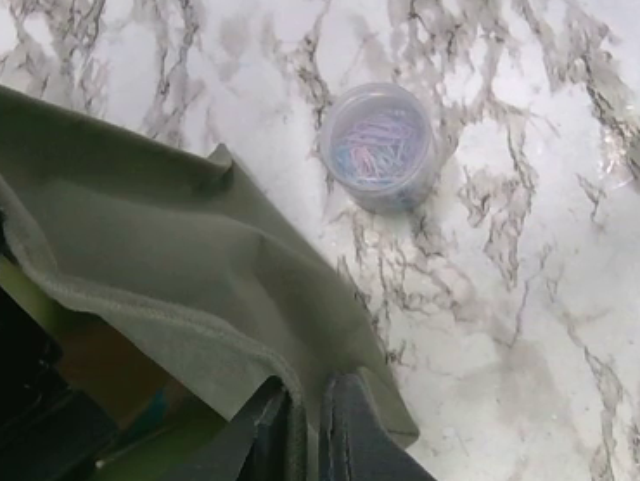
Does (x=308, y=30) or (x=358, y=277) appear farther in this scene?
(x=308, y=30)

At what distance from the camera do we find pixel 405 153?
1.163 ft

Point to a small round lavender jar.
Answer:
(379,142)

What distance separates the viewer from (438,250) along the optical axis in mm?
393

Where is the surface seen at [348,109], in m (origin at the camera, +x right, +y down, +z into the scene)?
(0.015, -0.069, 0.371)

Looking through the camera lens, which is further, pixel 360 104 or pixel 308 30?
pixel 308 30

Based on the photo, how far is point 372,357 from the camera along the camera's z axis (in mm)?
383

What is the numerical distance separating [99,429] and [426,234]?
0.23 metres

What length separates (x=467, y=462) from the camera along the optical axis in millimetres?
366

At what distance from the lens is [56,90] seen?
48.6 centimetres

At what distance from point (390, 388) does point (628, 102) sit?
8.19 inches

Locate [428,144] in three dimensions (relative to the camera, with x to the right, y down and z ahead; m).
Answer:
(0.055, -0.048, 0.348)

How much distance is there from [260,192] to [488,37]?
165 mm

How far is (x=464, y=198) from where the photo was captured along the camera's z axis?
1.295ft

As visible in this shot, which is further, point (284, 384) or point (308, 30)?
point (308, 30)

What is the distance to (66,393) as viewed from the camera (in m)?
0.23

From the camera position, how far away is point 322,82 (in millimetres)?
432

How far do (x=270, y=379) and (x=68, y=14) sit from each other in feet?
1.42
